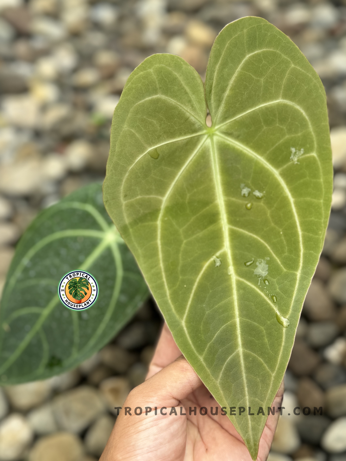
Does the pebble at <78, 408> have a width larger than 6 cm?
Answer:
no
